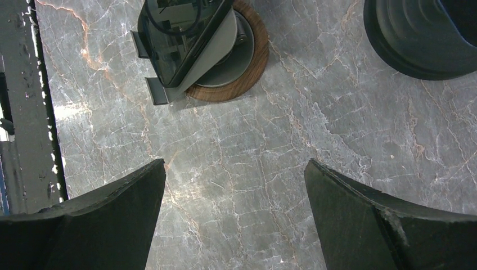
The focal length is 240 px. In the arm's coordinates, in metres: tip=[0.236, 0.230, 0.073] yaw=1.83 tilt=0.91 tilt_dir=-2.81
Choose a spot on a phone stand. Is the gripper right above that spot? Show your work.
Phone stand: pixel (227, 68)
Going straight down, the gripper lands at: (242, 156)
Gap right in the picture ≈ -0.012 m
Gap up in the picture ≈ 0.075 m
Picture right, in the arm's axes = (cos(yaw), sin(yaw)) = (cos(1.83), sin(1.83)) = (-0.256, 0.967)
Picture up, in the arm's axes = (-sin(yaw), cos(yaw)) = (-0.967, -0.256)
Move = gap right × picture right + gap up × picture up = -0.012 × (-0.256, 0.967) + 0.075 × (-0.967, -0.256) = (-0.069, -0.031) m
Goal = tip + move = (0.236, 0.230) + (-0.069, -0.031) = (0.167, 0.199) m
Length of the move = √((-0.069)² + (-0.031)²) = 0.076 m
Lined up (within 0.02 m)? 0.076 ≥ 0.02, so no
